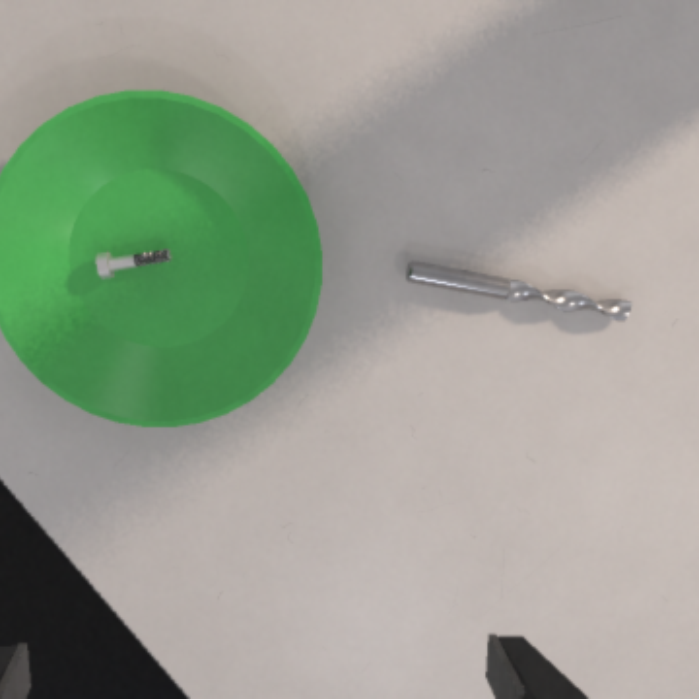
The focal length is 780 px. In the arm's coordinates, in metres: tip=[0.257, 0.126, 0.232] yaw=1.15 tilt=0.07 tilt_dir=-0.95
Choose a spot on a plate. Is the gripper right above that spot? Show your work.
Plate: at (162, 313)
Going straight down, the gripper lands at: (272, 331)
Gap right in the picture ≈ -0.050 m
Gap up in the picture ≈ 0.006 m
Picture right, in the arm's axes = (cos(yaw), sin(yaw)) = (cos(1.15), sin(1.15)) = (0.408, 0.913)
Picture up, in the arm's axes = (-sin(yaw), cos(yaw)) = (-0.913, 0.408)
Move = gap right × picture right + gap up × picture up = -0.050 × (0.408, 0.913) + 0.006 × (-0.913, 0.408) = (-0.026, -0.043) m
Goal = tip + move = (0.257, 0.126) + (-0.026, -0.043) = (0.231, 0.083) m
Distance to move = √((-0.026)² + (-0.043)²) = 0.050 m
Lined up (within 0.02 m)? 0.050 ≥ 0.02, so no
